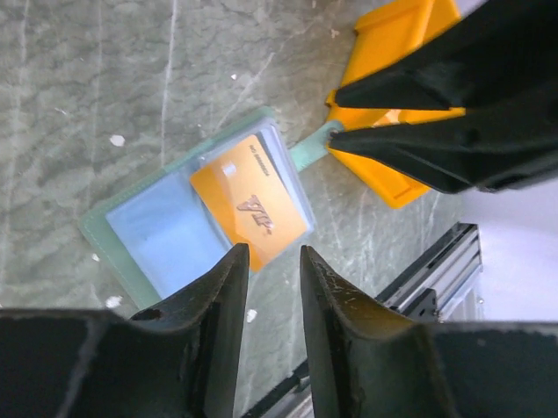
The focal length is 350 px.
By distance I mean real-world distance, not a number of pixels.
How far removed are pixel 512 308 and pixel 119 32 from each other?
699 millimetres

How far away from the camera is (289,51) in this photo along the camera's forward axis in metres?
0.286

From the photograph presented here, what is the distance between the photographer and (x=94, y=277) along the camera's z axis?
193 mm

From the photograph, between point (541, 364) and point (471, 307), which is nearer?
point (541, 364)

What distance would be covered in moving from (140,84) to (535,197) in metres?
0.565

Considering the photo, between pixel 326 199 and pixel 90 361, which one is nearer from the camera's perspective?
pixel 90 361

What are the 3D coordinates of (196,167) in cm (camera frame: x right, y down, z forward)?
(-5.5, -2.8, 22.8)

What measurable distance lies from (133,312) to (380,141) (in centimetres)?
17.6

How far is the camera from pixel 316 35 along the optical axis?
12.09 inches

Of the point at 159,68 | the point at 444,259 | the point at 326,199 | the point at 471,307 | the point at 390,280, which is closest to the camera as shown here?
the point at 159,68

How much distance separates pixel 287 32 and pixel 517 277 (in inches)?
21.89

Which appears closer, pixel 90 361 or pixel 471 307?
pixel 90 361

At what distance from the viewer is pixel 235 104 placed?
25.3cm

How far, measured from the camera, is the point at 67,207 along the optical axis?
0.183 meters

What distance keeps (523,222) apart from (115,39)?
601 millimetres

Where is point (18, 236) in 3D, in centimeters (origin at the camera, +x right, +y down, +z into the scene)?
(-13.0, 1.4, 16.9)

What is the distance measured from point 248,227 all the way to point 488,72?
0.165 meters

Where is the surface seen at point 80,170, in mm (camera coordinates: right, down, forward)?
(-109, -21, 187)

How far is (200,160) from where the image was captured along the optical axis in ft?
0.743

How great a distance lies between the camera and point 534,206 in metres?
0.519

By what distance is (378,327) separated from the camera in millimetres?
64

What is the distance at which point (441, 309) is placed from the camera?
1.645 feet

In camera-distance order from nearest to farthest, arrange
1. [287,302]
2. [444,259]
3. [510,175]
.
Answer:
[510,175] → [287,302] → [444,259]
